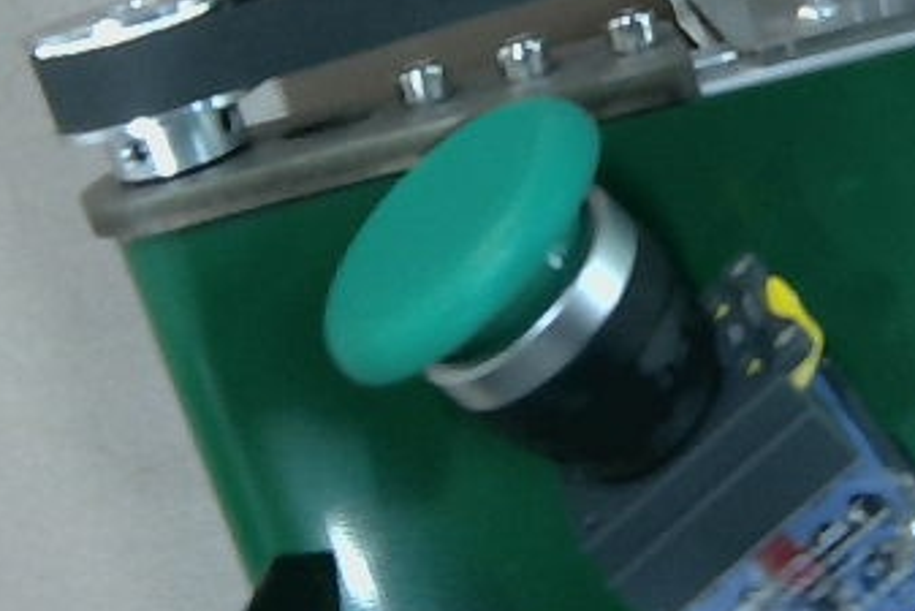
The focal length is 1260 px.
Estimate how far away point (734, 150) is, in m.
0.16
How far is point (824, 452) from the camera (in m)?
0.15
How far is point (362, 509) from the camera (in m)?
0.17
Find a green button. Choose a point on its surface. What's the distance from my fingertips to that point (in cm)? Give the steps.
Where the fingertips would meet: at (713, 576), depth ≈ 16.0 cm
Green button: at (473, 243), depth ≈ 13.8 cm
Ahead = object depth - fingertip depth = 13.8 - 16.0 = -2.2 cm
Right of the fingertips ≈ -2.8 cm
Down from the fingertips ≈ -4.4 cm
Total distance = sqrt(ahead^2 + right^2 + down^2) = sqrt((-2.2)^2 + (-2.8)^2 + (-4.4)^2) = 5.7 cm
